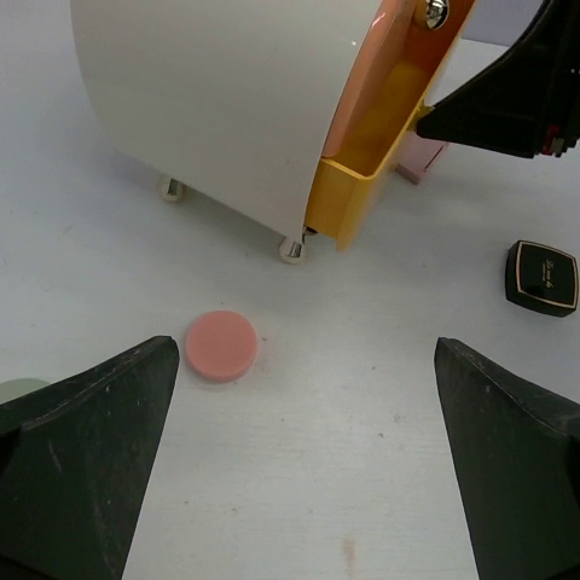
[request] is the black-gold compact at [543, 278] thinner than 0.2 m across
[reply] yes
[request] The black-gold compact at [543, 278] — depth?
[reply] 0.450 m
